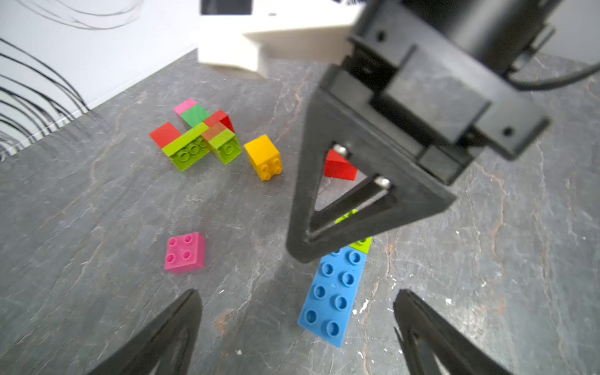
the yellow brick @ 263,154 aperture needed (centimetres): 4
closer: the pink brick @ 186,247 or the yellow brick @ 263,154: pink brick
